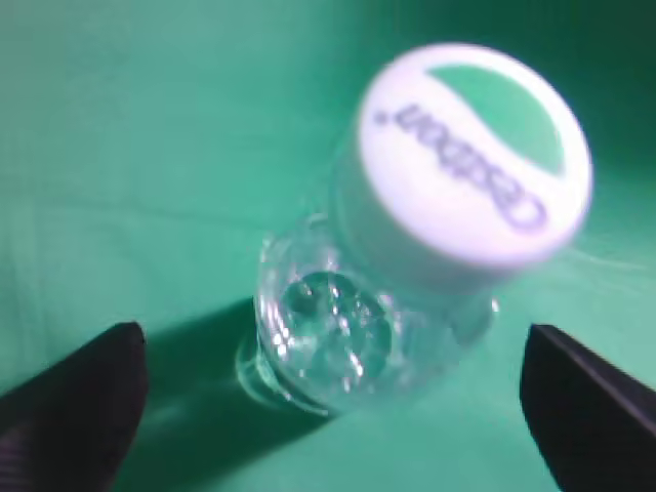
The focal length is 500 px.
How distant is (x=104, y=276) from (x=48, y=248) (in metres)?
0.031

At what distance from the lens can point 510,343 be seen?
243 mm

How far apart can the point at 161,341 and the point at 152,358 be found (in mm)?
125

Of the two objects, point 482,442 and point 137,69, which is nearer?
point 482,442

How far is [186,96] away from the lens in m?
0.285

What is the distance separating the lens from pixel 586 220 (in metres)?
0.276

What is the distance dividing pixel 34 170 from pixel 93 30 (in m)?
0.096

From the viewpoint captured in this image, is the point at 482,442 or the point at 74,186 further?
the point at 74,186

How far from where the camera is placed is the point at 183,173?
265 millimetres

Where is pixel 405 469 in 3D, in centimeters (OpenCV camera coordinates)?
(3.3, 10.2, 21.5)

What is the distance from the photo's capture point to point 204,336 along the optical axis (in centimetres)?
23.1

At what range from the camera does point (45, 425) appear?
0.079 meters

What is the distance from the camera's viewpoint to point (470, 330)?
244mm

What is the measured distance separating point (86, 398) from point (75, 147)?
211 mm

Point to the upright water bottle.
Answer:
[410, 267]

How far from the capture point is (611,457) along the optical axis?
0.255 feet

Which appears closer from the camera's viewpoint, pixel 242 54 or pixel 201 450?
pixel 201 450

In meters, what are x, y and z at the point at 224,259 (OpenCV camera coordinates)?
(-0.050, 0.015, 0.247)
